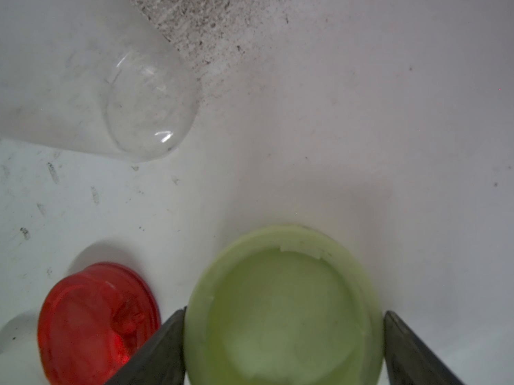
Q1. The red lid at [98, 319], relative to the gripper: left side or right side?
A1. Left.

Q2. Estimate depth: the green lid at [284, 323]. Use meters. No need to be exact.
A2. 0.10m.

